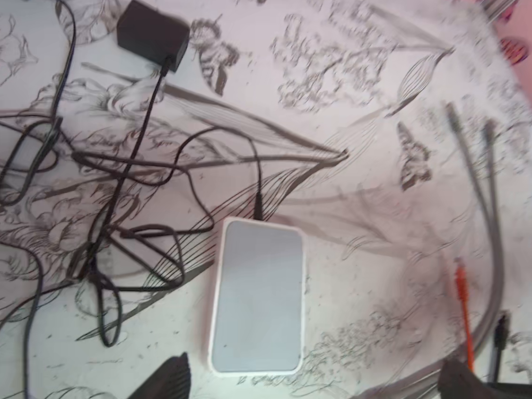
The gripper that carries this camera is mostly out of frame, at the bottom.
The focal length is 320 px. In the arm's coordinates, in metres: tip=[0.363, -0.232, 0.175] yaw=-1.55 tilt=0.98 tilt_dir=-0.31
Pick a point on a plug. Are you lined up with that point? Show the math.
Plug: at (153, 35)
Spot straight below the gripper: (215, 368)
Error right in the picture ≈ -0.080 m
Error up in the picture ≈ 0.233 m
Picture right, in the arm's axes = (cos(yaw), sin(yaw)) = (cos(-1.55), sin(-1.55)) = (0.021, -1.000)
Picture up, in the arm's axes = (-sin(yaw), cos(yaw)) = (1.000, 0.021)
Move = error right · picture right + error up · picture up = -0.080 · (0.021, -1.000) + 0.233 · (1.000, 0.021) = (0.231, 0.085) m
New position = tip + move = (0.363, -0.232) + (0.231, 0.085) = (0.594, -0.147) m
Distance to move = √(0.231² + 0.085²) = 0.246 m
Lined up (within 0.02 m)? 0.246 ≥ 0.02, so no
